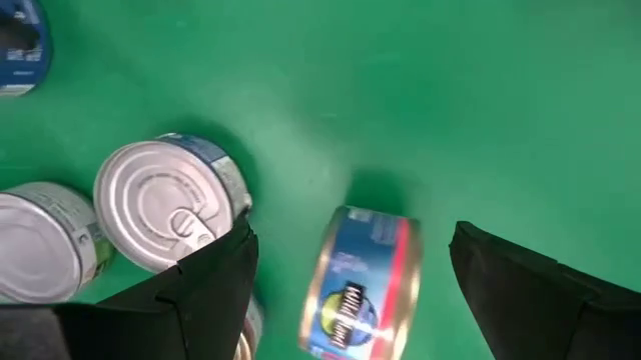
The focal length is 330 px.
camera-to-tipped blue-and-red round tin located at (x=360, y=283) distance:
0.133 m.
the point at (x=377, y=78) camera distance:
0.181 m.
camera-to-point at (x=192, y=340) distance:
0.064 m.
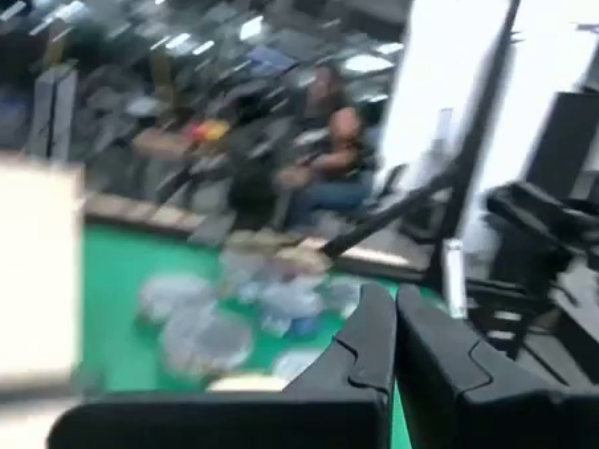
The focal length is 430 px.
camera-to-point at (x=445, y=37) distance:
2.441 m.
the point at (x=264, y=15) camera distance:
2.691 m.
camera-to-point at (x=90, y=85) distance:
2.653 m.
